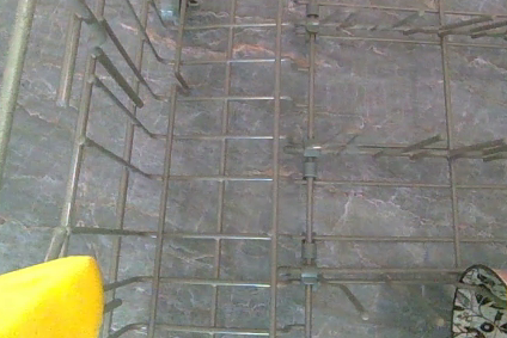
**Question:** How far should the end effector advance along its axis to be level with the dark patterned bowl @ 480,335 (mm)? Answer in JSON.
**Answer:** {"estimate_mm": 141}

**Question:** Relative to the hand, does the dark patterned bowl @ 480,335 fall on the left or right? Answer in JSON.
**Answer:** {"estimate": "right"}

